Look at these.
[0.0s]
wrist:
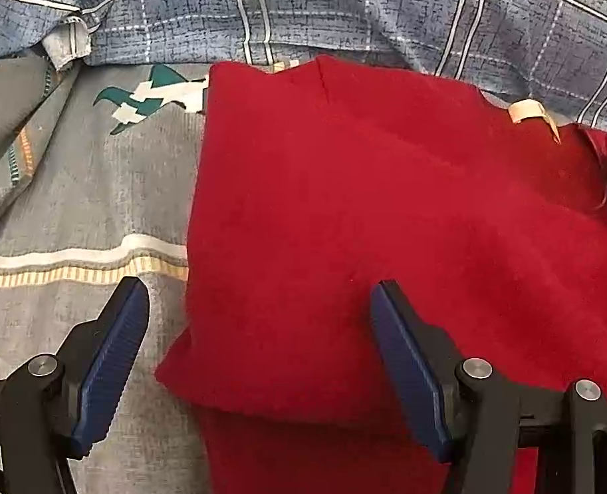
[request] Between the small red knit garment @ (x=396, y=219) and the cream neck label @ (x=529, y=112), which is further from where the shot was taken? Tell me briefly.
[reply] Looks like the cream neck label.
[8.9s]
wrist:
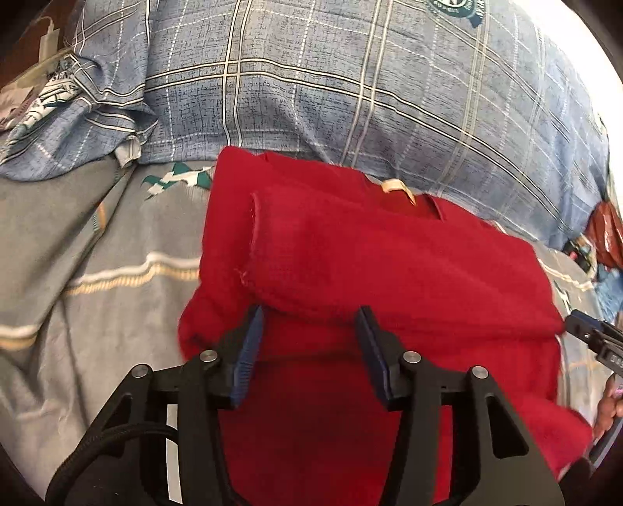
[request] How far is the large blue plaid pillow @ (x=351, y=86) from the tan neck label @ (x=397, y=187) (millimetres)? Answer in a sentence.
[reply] The distance is about 124 mm.
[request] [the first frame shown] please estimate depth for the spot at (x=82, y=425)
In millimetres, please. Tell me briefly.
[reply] About 62 mm.
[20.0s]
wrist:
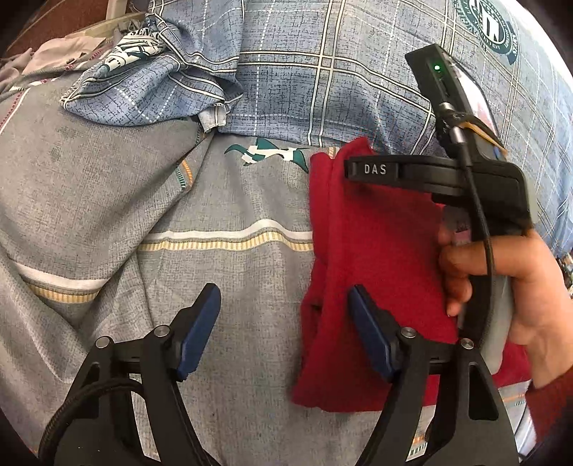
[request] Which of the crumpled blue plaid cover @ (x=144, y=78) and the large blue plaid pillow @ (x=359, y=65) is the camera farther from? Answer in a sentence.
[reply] The large blue plaid pillow is deeper.
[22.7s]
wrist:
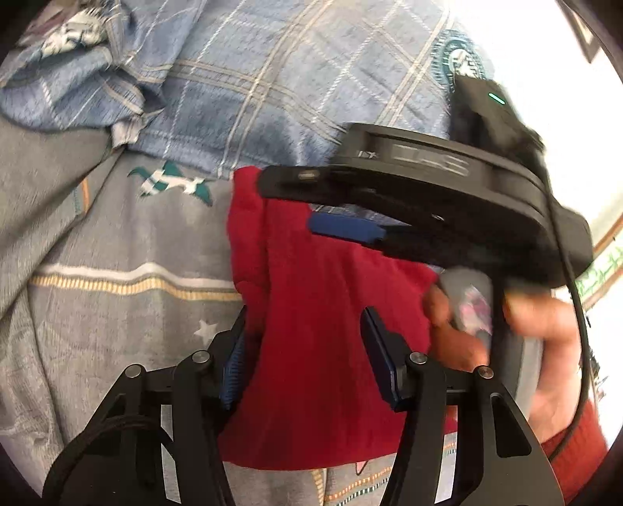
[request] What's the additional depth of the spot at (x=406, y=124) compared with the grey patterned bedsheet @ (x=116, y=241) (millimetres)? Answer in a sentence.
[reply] It's 127 mm deeper.
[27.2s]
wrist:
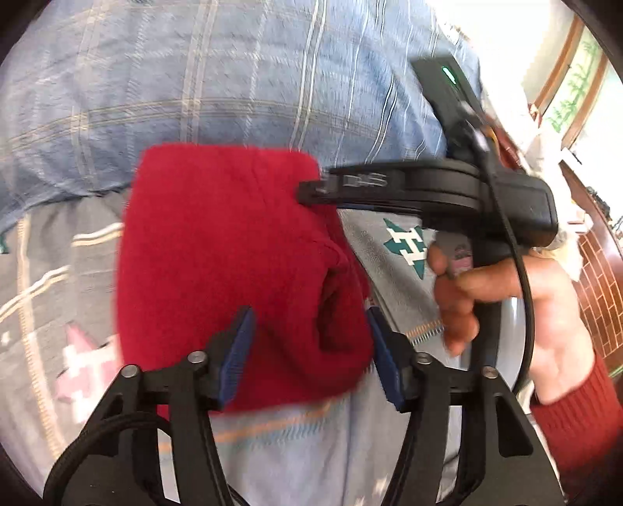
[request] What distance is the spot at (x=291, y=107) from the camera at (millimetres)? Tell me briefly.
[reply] 286 mm from the camera.
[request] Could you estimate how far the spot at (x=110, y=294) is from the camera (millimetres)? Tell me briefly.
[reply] Looks like 151 mm.
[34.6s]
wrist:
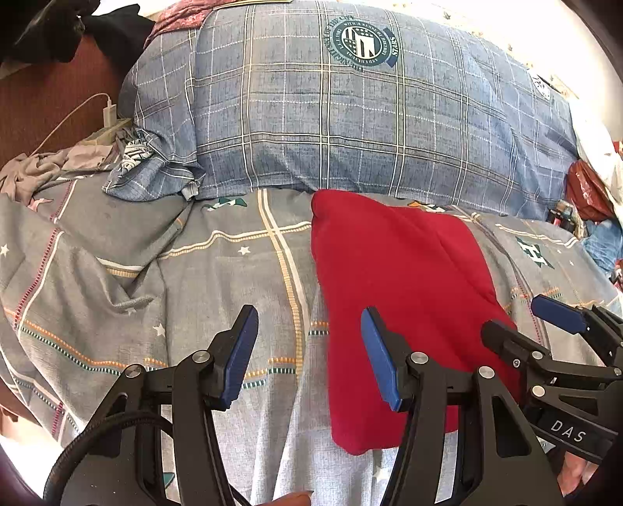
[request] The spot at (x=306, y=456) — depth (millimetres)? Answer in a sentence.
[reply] The spot at (x=306, y=456) sits about 131 mm away.
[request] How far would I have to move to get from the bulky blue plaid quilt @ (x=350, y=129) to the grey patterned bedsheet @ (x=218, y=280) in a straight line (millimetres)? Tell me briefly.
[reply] Roughly 356 mm.
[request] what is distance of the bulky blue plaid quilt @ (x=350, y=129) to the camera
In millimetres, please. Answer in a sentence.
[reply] It's about 404 mm away.
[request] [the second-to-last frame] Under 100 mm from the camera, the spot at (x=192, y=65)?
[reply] no
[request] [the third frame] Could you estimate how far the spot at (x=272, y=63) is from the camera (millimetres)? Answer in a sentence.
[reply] The spot at (x=272, y=63) sits about 198 mm away.
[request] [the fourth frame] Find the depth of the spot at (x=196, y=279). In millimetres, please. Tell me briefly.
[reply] About 154 mm from the camera.
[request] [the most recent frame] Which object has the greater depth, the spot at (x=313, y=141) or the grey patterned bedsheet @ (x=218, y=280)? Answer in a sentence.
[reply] The spot at (x=313, y=141), it's more distant.
